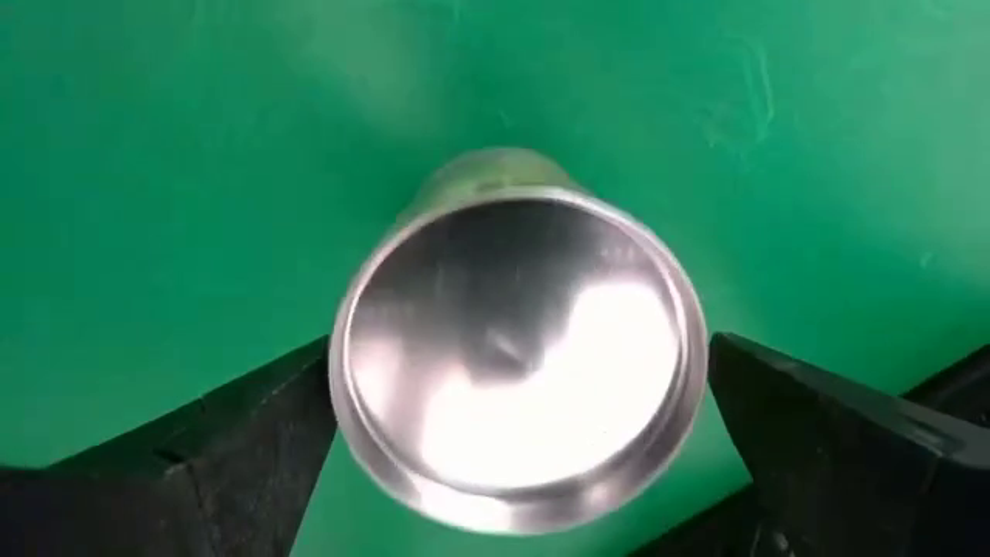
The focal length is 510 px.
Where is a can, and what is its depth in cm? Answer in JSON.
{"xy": [520, 338], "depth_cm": 10.4}
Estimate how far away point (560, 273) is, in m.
0.103
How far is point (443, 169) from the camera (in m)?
0.178
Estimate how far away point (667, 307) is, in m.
0.102
